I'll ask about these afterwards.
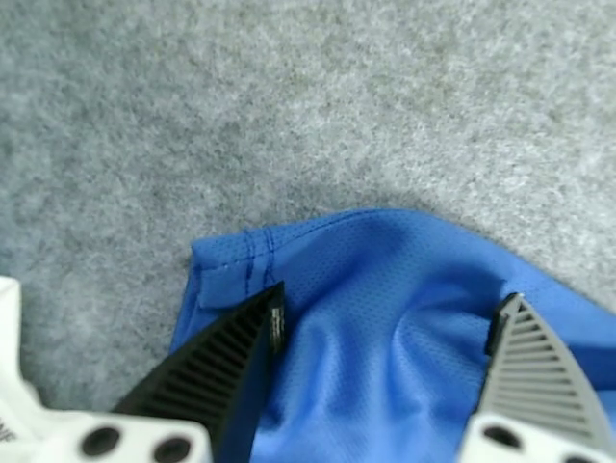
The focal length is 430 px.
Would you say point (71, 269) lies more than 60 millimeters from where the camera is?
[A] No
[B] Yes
B
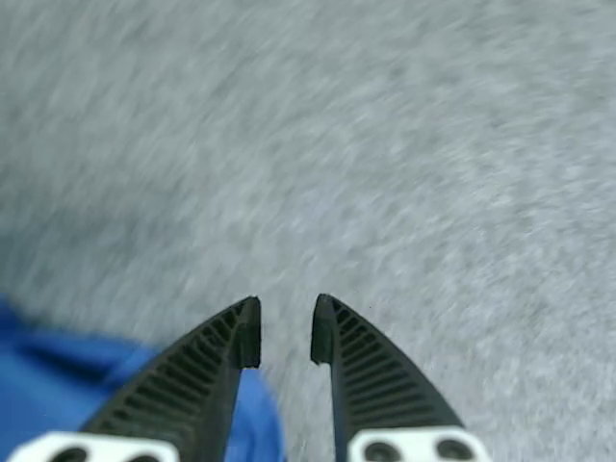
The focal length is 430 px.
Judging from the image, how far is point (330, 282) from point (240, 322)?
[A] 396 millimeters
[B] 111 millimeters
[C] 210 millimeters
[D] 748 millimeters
B
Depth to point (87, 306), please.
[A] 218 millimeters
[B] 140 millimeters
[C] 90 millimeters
A
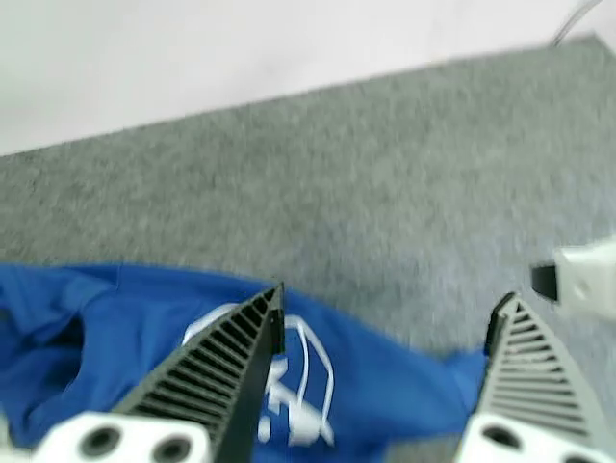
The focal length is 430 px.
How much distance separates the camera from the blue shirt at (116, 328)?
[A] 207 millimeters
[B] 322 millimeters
B
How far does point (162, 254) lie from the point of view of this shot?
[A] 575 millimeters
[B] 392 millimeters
B
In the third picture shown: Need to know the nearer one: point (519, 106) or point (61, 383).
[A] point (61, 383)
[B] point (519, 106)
A
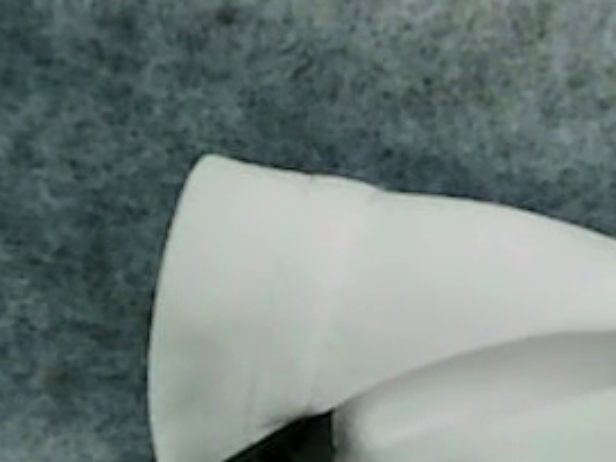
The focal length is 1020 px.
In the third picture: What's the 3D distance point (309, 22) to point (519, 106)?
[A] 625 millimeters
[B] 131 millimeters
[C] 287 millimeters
C
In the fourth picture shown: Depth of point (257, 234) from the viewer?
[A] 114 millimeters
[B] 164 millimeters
A
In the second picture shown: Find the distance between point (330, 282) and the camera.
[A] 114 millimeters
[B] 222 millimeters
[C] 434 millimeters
B
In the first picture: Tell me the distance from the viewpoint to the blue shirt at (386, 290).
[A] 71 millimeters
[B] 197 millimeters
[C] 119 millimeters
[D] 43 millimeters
C
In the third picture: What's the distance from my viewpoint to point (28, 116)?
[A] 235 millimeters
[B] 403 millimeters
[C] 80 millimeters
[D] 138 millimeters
B
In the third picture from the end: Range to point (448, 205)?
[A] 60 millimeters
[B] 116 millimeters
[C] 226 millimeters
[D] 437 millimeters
C
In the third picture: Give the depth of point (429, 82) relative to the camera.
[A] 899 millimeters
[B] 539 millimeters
B
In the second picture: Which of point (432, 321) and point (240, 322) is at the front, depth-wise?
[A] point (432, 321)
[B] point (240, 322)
B
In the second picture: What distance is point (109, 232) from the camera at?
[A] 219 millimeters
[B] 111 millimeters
A
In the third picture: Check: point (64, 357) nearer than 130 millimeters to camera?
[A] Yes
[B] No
B
